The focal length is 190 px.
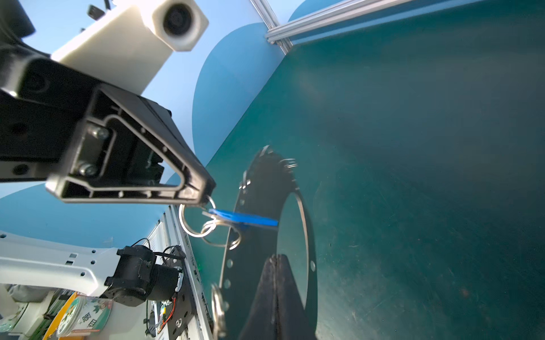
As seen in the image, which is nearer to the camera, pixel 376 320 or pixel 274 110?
pixel 376 320

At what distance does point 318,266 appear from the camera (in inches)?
11.14

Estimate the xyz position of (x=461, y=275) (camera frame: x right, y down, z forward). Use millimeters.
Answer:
(190, 115, 195)

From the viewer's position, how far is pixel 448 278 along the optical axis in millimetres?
199

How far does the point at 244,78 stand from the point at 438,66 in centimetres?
57.1

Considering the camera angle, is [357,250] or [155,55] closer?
[155,55]

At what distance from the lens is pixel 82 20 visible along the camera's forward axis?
47.4 centimetres

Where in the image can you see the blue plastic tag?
(241, 219)

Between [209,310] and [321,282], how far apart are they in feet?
0.804

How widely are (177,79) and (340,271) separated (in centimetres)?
65.8

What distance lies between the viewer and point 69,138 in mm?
107

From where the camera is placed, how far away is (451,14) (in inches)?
14.35

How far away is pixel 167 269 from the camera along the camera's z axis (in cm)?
42.4

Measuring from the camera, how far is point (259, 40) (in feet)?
2.369

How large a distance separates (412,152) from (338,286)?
20.8cm

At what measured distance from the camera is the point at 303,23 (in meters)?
0.586

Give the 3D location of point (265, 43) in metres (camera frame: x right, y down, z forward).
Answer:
(-0.036, -0.402, 0.735)

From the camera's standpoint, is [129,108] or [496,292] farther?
[496,292]
